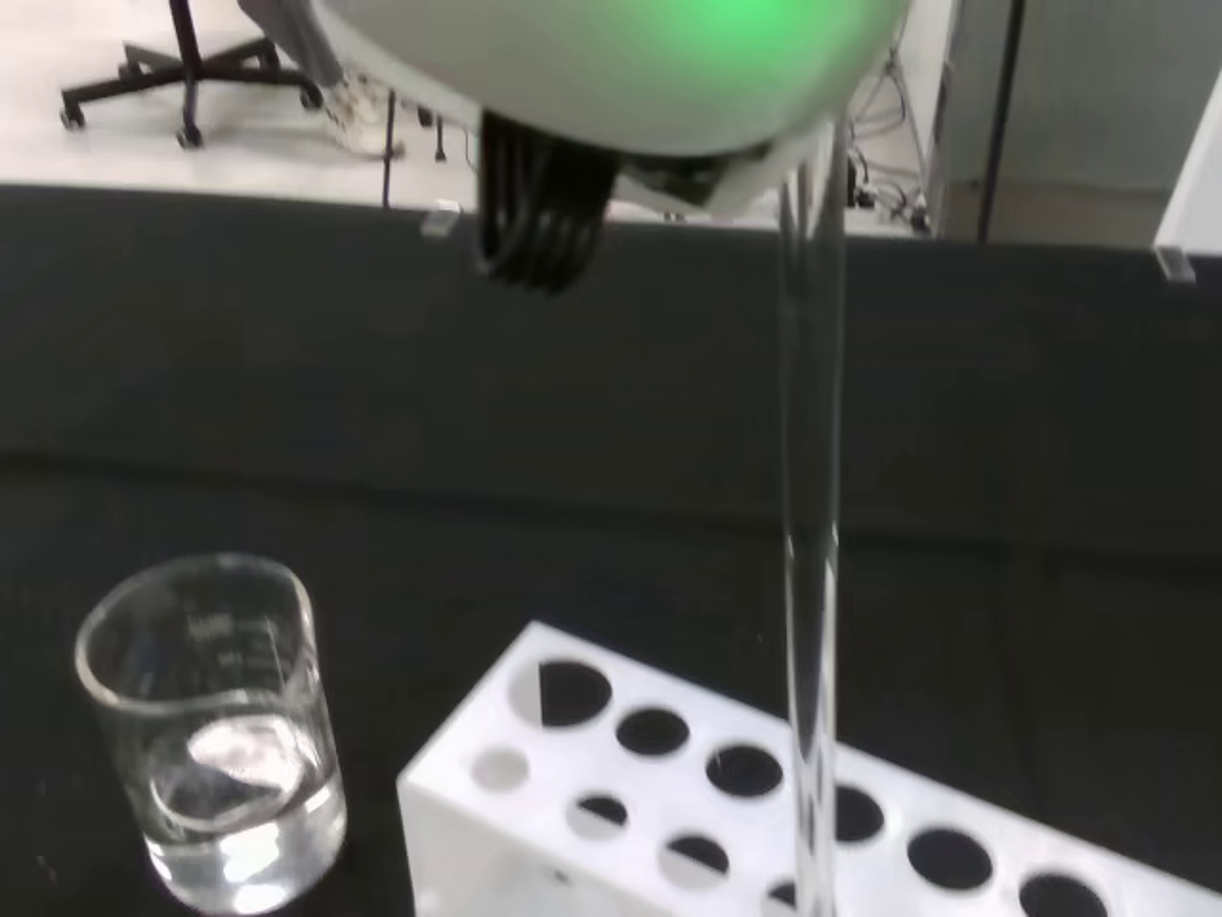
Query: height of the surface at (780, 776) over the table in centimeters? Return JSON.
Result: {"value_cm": 8.1}
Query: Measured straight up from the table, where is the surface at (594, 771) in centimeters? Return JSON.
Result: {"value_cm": 8.9}
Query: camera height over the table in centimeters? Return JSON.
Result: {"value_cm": 34.5}
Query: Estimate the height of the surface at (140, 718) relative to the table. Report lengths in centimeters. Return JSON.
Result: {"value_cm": 9.0}
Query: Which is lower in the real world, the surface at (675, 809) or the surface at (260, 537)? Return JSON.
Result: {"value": "surface at (260, 537)"}
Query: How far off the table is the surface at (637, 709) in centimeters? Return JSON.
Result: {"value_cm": 8.8}
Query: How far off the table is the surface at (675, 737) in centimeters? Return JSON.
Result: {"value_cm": 8.1}
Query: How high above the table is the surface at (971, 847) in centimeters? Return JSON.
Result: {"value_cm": 8.4}
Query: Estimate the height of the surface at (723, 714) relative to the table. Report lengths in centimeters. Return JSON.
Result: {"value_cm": 8.9}
